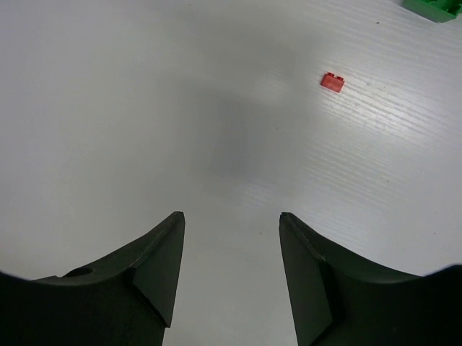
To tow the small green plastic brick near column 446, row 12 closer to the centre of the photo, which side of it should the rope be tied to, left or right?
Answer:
left
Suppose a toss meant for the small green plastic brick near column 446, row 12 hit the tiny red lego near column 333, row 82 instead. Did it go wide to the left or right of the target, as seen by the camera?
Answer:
left
